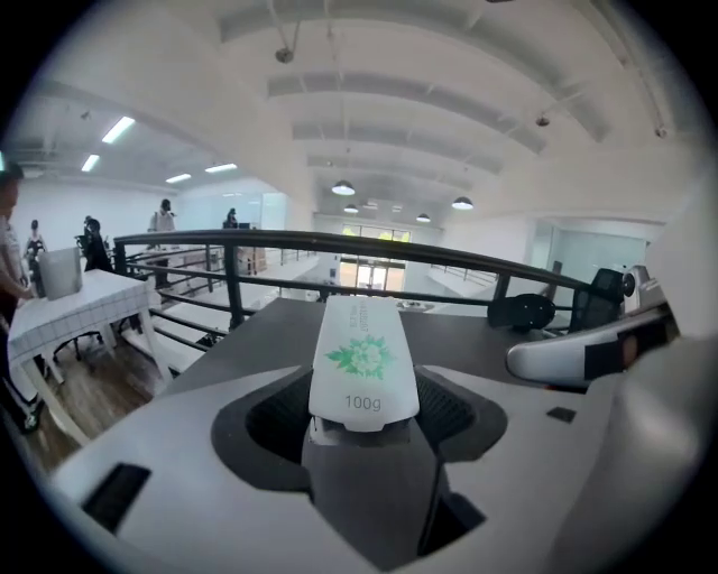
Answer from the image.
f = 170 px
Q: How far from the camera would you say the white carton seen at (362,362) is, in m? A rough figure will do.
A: I'd estimate 0.1 meters.
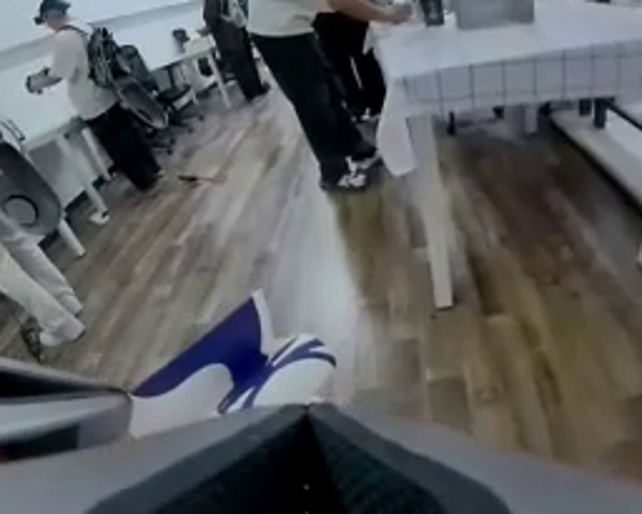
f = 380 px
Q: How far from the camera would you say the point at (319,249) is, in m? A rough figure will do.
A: I'd estimate 1.6 meters.
